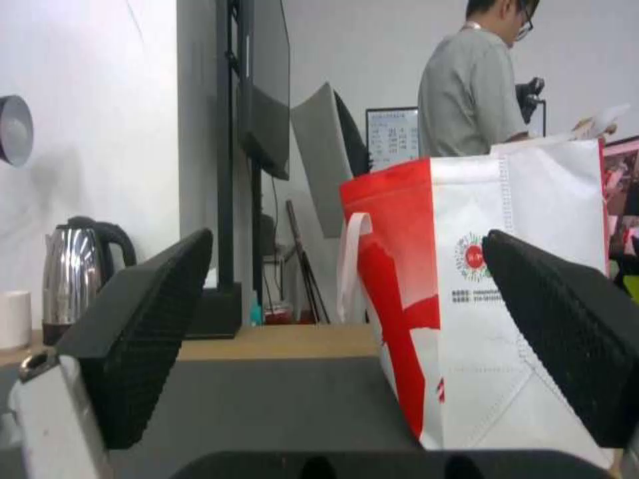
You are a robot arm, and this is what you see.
Depth reading at pixel (x=406, y=120)? [cm] Round it. Digits only. 270
Depth reading at pixel (x=182, y=194)? [cm] Round it. Digits only. 91
Depth reading at the bag at (x=474, y=332)? [cm] Round it. Digits only. 37
Depth reading at the mat at (x=267, y=400)? [cm] Round it. Digits only. 53
Depth reading at pixel (x=484, y=362)? [cm] Round it. Digits only. 37
Depth reading at pixel (x=465, y=179)? [cm] Round it. Digits only. 37
Is pixel (x=406, y=279) more distant from the camera than 18 cm? Yes.
